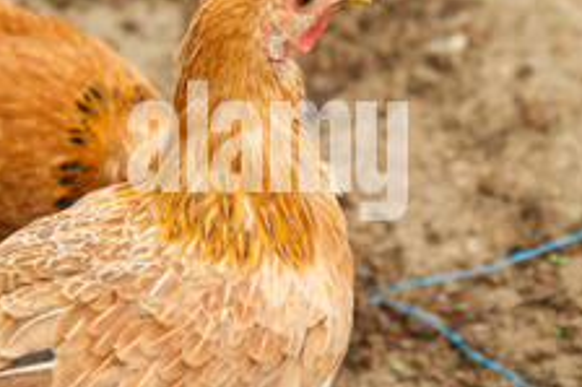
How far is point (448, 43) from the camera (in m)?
3.91
